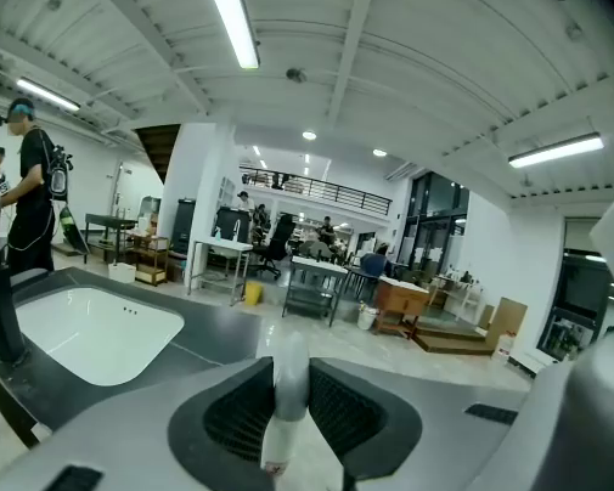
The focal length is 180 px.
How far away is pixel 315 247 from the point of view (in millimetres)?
3276

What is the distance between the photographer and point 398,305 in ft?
7.52

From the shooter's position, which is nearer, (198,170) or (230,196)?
(198,170)

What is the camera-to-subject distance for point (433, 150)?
8.006ft

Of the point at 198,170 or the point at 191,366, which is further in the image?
the point at 198,170

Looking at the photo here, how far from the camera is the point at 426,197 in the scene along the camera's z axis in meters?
5.93

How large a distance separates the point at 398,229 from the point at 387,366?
208.70 inches

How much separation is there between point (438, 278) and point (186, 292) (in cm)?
511.9

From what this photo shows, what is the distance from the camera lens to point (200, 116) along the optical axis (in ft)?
7.58

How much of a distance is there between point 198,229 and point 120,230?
1259 millimetres

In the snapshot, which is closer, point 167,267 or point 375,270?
point 167,267

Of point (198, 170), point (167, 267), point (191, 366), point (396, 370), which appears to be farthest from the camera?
point (198, 170)

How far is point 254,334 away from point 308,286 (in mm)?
2315

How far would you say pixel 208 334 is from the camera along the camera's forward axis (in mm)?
352

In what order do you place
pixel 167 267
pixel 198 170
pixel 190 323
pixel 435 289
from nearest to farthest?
pixel 190 323 → pixel 167 267 → pixel 198 170 → pixel 435 289

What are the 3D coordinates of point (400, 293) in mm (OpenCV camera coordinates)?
(1265, 615, 2298)

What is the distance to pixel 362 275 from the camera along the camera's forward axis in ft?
9.96

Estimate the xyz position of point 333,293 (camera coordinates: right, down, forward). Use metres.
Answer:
(0.395, 0.690, 2.597)

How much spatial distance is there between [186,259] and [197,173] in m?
1.50

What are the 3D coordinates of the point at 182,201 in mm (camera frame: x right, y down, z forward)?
(-1988, -778, 2606)

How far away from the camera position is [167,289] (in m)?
2.03

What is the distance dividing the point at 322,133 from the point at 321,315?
2765 mm

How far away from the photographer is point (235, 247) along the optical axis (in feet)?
7.14
